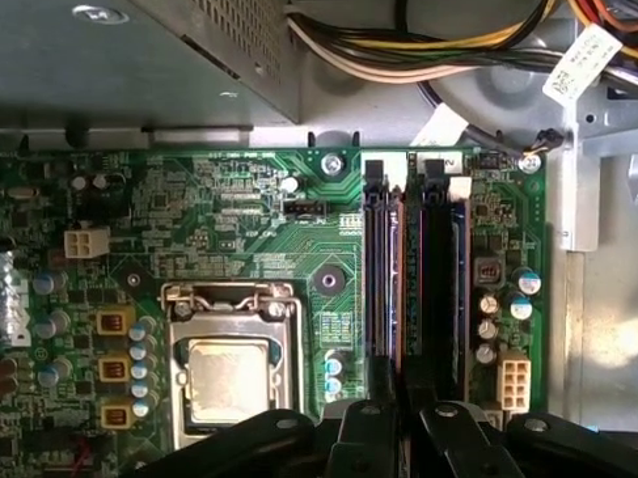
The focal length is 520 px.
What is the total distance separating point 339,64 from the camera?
0.580 ft

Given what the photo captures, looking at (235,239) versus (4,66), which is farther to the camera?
(235,239)

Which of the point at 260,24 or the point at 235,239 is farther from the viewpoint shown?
the point at 235,239

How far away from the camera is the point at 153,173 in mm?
198

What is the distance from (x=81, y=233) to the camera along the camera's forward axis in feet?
0.633

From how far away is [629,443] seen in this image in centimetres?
18.3

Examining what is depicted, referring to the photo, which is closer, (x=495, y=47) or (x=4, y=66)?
(x=4, y=66)

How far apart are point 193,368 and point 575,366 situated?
15.2cm

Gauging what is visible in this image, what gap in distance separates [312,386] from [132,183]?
0.336ft

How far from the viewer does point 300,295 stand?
197mm

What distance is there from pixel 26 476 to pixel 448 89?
22.6cm

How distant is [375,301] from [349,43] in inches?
3.50

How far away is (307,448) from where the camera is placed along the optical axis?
0.348ft

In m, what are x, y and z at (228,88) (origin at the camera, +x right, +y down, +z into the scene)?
(-0.020, -0.034, 0.118)

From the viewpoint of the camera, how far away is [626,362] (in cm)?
20.5

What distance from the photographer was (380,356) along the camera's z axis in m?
0.163

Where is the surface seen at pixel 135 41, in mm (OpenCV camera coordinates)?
(-27, -29, 77)

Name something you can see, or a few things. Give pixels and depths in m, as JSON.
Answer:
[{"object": "green motherboard", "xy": [237, 212], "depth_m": 0.196}, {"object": "memory stick", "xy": [431, 276], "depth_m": 0.166}]
